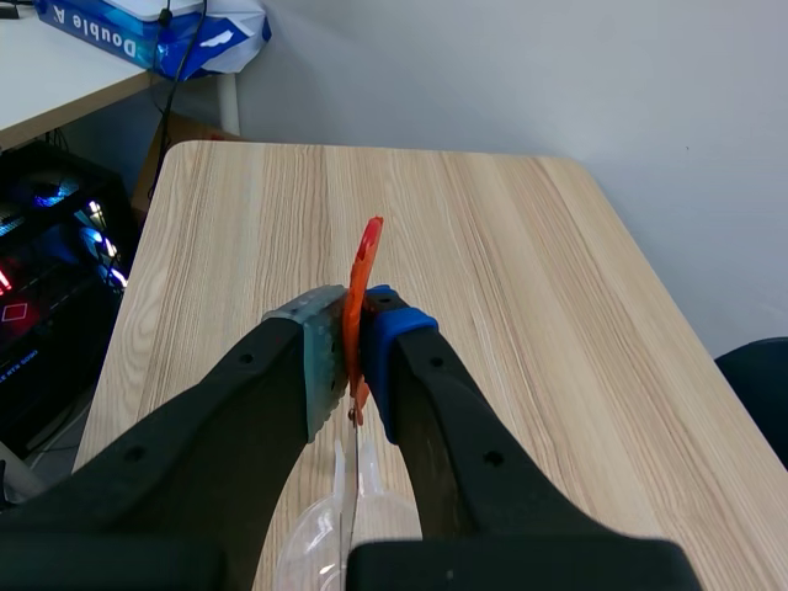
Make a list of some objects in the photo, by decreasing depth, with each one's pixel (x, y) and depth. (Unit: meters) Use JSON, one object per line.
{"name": "black computer case", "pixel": [69, 235], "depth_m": 1.086}
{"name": "cardboard box", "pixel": [180, 128], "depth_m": 0.959}
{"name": "blue paper ream package", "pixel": [153, 46], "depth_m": 0.699}
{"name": "black chair", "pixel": [756, 372], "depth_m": 0.486}

